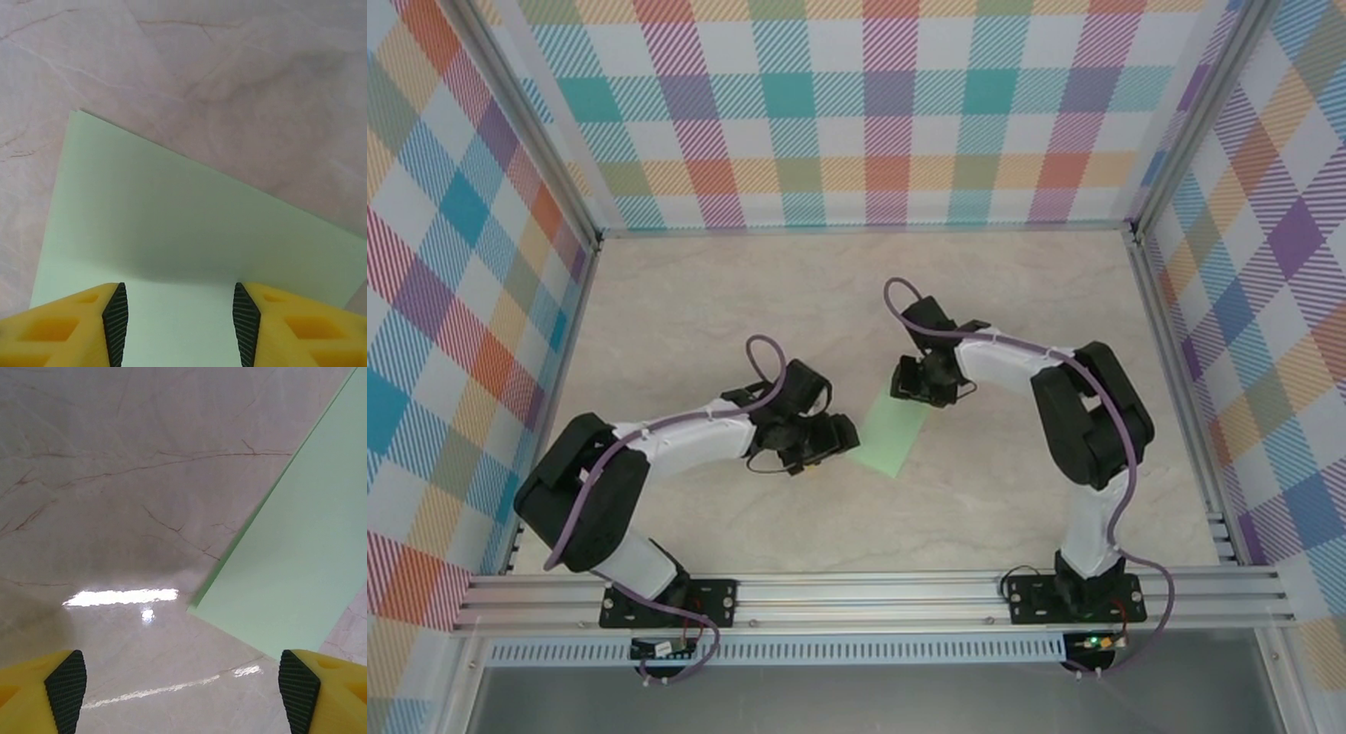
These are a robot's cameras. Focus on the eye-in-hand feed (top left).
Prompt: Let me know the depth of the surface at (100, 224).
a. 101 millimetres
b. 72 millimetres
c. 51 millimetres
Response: a

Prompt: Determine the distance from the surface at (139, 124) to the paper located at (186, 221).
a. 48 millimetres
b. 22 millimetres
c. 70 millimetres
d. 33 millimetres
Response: d

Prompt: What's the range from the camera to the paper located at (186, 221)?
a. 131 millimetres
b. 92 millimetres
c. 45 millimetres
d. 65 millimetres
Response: b

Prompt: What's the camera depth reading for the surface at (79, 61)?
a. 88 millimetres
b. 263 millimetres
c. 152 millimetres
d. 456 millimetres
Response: a

